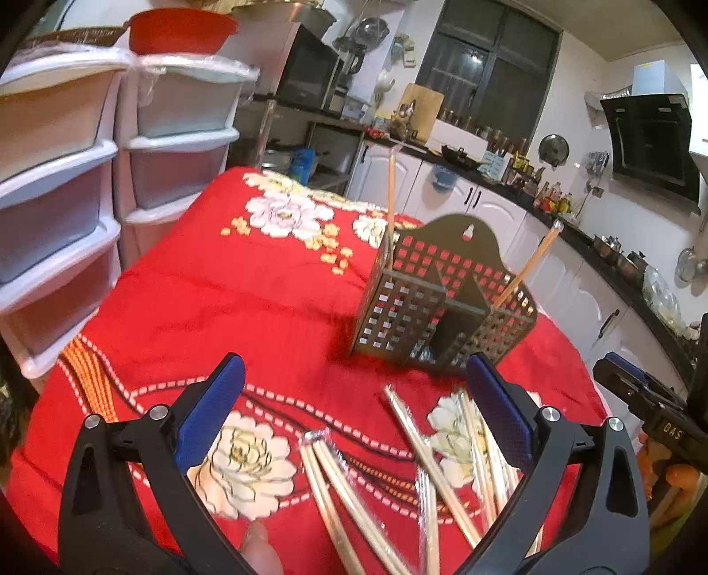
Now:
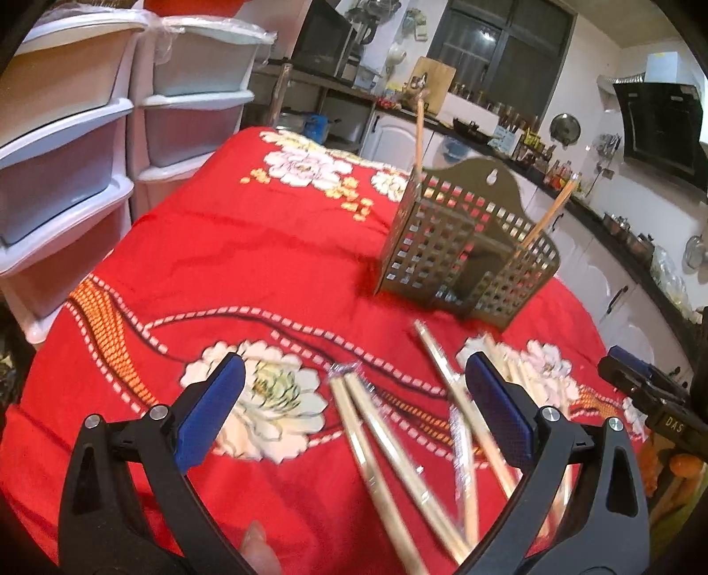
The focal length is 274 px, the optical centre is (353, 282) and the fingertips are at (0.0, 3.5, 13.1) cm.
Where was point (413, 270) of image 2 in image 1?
[385, 334]
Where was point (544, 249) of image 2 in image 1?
[522, 303]
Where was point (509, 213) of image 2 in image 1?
[486, 268]
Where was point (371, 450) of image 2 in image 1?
[337, 510]
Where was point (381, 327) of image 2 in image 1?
[352, 393]
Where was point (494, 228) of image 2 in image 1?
[470, 285]
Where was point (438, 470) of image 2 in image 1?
[401, 528]
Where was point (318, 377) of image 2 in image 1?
[289, 445]
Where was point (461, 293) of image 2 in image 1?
[437, 350]
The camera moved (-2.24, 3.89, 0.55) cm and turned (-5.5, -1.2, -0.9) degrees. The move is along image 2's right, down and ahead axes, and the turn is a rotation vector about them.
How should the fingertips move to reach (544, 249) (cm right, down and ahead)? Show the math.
Match in image 1: (522, 303)
Lens distortion: too large to triangulate
Estimated depth ≈ 25.4 cm
Right of the camera ≈ 21.7 cm
Down from the camera ≈ -3.8 cm
Offset = (right, down, depth) − fingertips = (21.7, -3.8, 25.4) − (0.0, 3.5, 13.1) = (21.7, -7.3, 12.3) cm
Between the fingers? no
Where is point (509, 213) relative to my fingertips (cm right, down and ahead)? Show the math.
Match in image 1: (486, 268)
Lens distortion: too large to triangulate
Estimated depth ≈ 27.5 cm
Right of the camera ≈ 18.2 cm
Down from the camera ≈ -8.0 cm
Offset = (right, down, depth) − fingertips = (18.2, -8.0, 27.5) − (0.0, 3.5, 13.1) = (18.2, -11.5, 14.4) cm
Between the fingers? no
